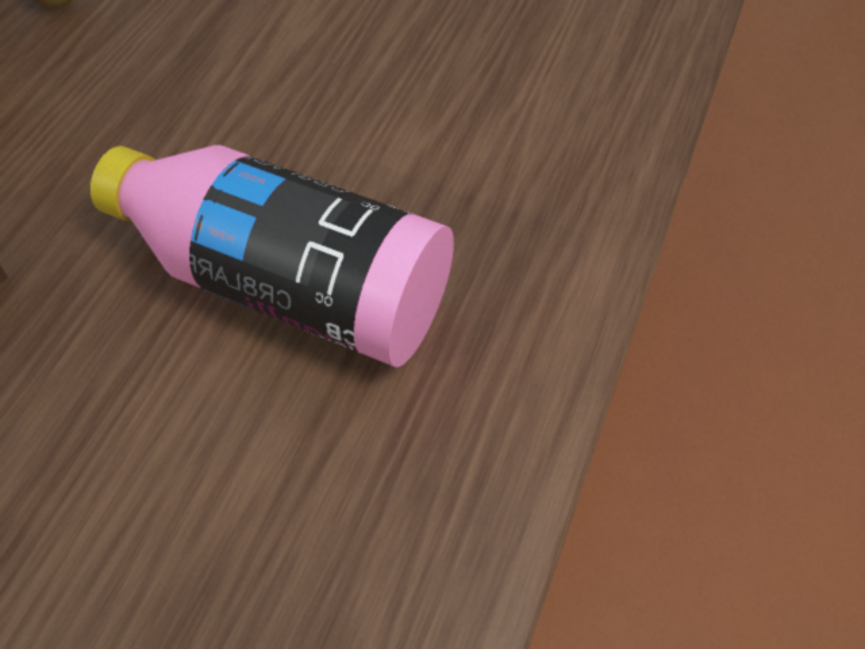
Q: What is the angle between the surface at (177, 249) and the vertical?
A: 22°
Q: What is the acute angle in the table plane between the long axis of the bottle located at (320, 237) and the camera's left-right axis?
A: 25°
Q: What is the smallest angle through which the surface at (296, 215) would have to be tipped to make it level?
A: 9°
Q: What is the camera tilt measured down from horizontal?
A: 56°
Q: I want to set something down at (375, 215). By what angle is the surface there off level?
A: 18°
